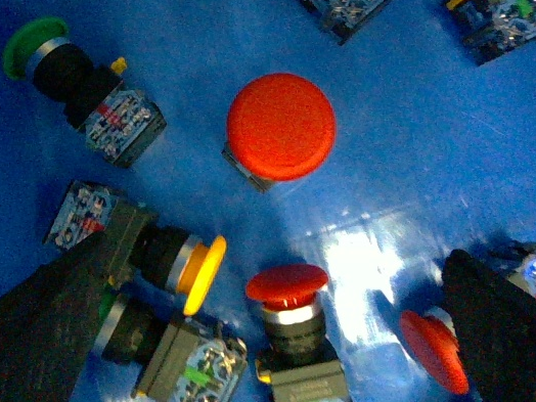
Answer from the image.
Could you tell me how far apart the red button seen at [284, 286] and the red cap seen at [280, 120] really are, in centimetres? Roughly is fine. Number only. -> 8
i need the depth for the red cap seen at [280, 120]
[centimetres] Roughly is fine. Number only. -> 14
open gripper how much for the red cap seen at [280, 120], in centimetres? Roughly is fine. Number only. -> 4
